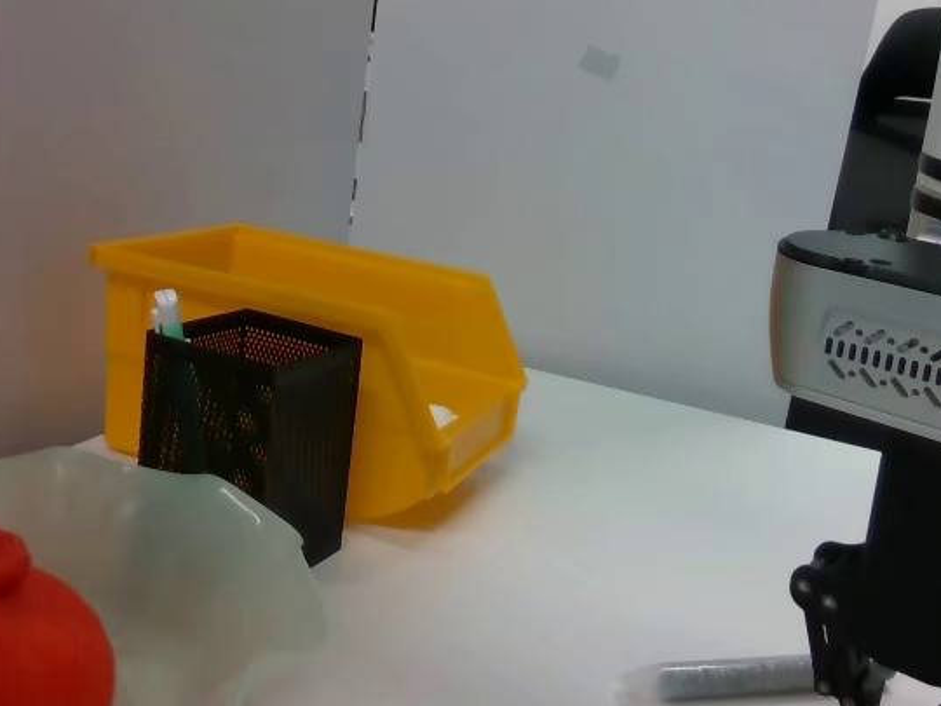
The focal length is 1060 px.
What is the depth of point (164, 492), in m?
0.445
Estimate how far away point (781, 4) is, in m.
0.819
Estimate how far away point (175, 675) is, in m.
0.402
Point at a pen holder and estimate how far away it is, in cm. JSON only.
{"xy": [251, 401], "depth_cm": 45.0}
